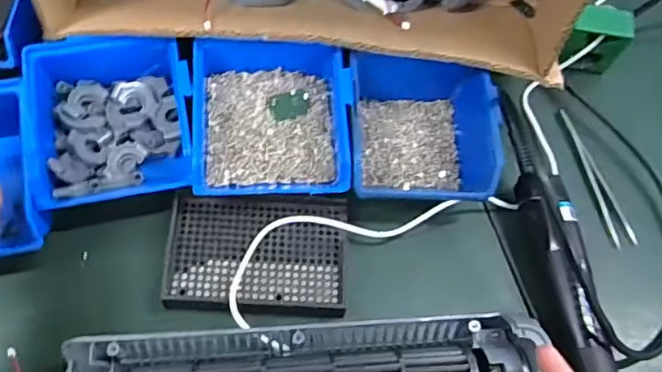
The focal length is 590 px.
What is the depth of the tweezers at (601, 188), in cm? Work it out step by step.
Edge pixels: (559, 108), (628, 245)
Physical size across the view ≈ 13.1 cm
Size in pixels = √((628 - 559)² + (245 - 108)²) = 153 px
Distance from the camera = focal length · physical size / size in pixels = 590 · 13.1 / 153 = 50.5 cm
